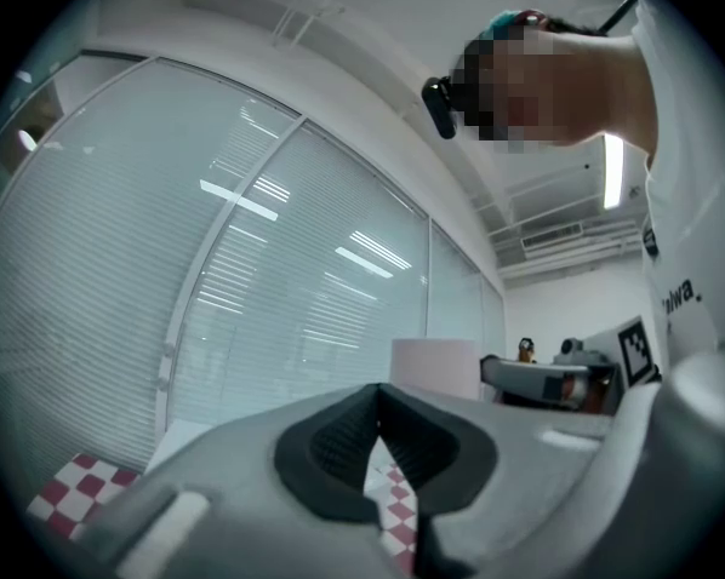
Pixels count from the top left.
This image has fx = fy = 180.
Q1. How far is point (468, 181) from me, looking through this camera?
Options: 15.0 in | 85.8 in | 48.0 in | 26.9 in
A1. 85.8 in

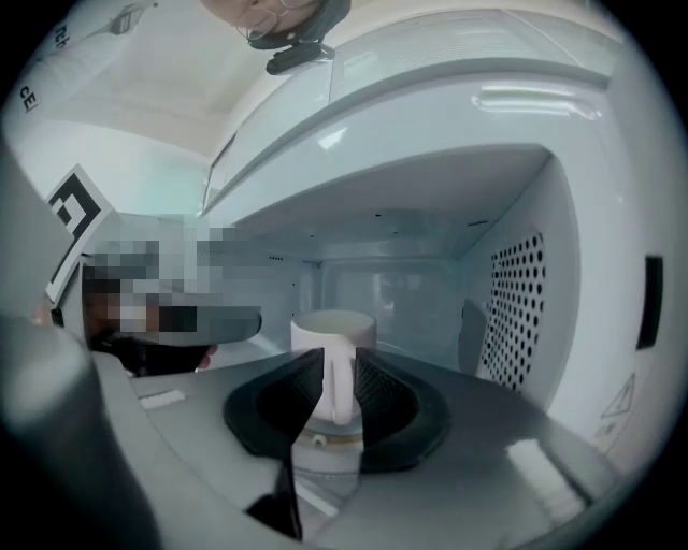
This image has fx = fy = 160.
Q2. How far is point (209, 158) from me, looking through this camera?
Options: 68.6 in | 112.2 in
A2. 68.6 in

